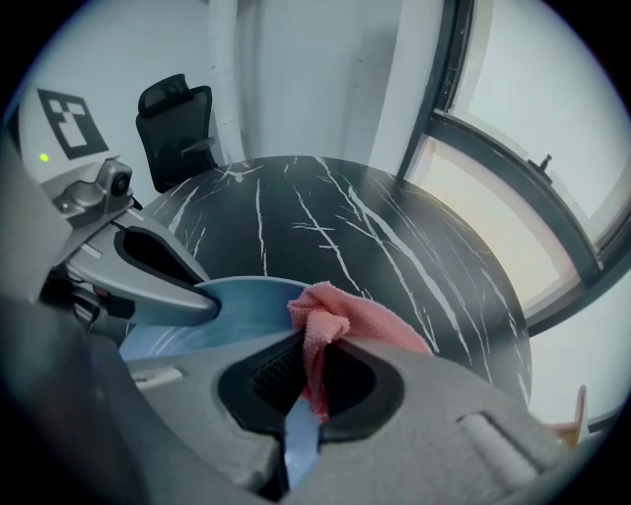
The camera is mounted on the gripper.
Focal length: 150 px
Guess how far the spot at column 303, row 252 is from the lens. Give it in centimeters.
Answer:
approximately 16.7 cm
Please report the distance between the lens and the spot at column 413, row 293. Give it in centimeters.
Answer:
approximately 14.2 cm
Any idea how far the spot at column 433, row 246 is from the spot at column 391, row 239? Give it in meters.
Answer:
approximately 0.074 m
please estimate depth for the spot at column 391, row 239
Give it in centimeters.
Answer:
approximately 19.1 cm
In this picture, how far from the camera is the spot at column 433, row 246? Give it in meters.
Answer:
approximately 0.192 m
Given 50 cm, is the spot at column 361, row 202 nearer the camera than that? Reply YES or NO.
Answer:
YES
